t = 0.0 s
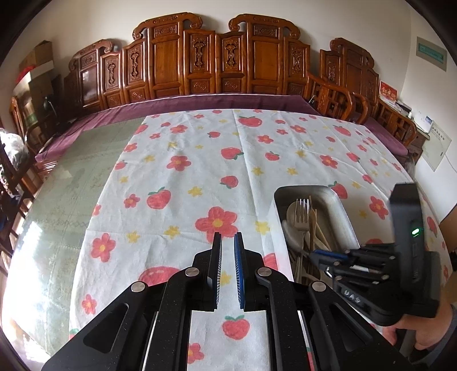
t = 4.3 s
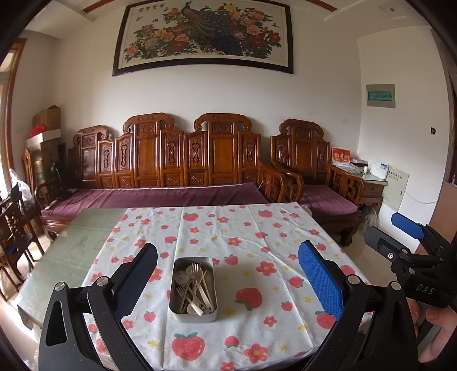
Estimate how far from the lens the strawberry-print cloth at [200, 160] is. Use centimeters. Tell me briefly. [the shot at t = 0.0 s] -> 39.9cm.
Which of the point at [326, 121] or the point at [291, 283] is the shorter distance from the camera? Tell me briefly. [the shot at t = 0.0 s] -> I'd say the point at [291, 283].
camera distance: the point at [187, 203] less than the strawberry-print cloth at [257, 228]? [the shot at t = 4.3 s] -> no
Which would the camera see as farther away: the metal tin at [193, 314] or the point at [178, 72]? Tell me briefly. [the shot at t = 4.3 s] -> I think the point at [178, 72].
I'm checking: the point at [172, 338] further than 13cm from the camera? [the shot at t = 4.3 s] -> yes
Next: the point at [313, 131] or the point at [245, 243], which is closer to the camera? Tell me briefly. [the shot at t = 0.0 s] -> The point at [245, 243] is closest.
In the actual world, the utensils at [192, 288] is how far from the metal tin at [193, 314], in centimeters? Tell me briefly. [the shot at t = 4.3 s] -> Somewhere around 10.3cm.
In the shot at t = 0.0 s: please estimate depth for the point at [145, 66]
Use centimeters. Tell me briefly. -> Roughly 92.1cm from the viewpoint.
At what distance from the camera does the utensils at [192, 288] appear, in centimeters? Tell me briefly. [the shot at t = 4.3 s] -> 45.6cm from the camera.
